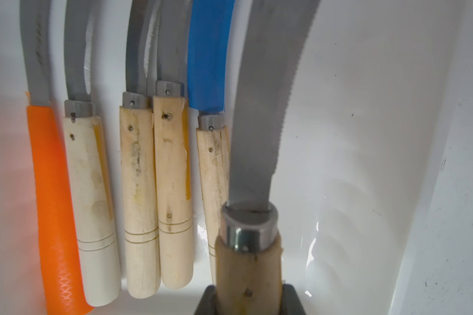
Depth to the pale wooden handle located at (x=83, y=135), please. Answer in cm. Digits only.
15.5
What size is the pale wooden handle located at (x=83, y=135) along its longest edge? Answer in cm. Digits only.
13.4
